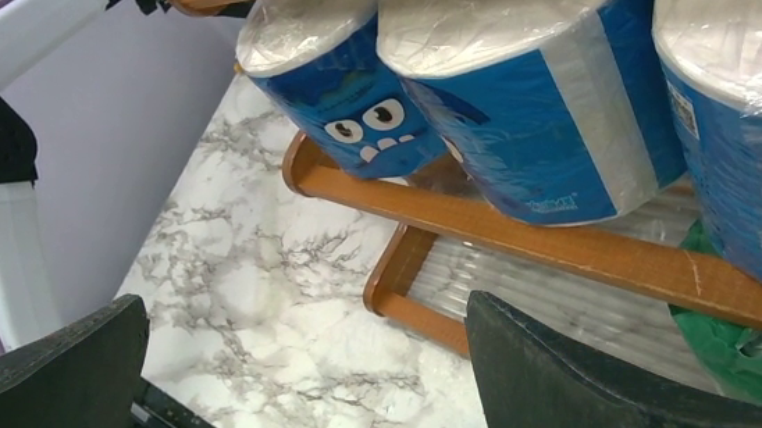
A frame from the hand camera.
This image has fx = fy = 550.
For the blue-wrapped roll at (305, 49) to have a smaller x coordinate than the white paper towel roll at (537, 43), which way must the x-axis increase across the image: right or left?
=> right
In a pixel editor, which arrow, right or left, would you hold to drag a marker placed on the blue-wrapped roll at (305, 49) over to the white paper towel roll at (537, 43)?
=> right
Relative to the blue-wrapped roll at (305, 49), does the white paper towel roll at (537, 43) belong to the background or the foreground of the shot?
=> the foreground
